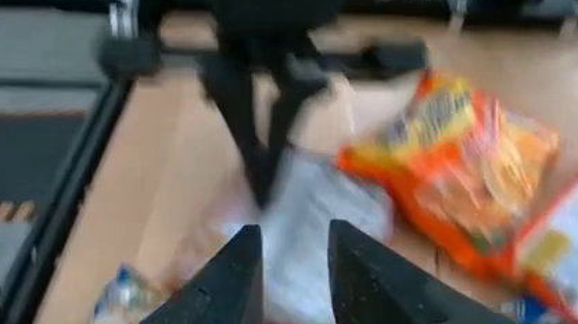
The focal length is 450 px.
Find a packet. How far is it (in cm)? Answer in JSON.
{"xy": [458, 158], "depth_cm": 27.9}
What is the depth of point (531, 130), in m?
0.296
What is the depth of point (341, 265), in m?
0.092
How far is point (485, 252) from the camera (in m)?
0.252
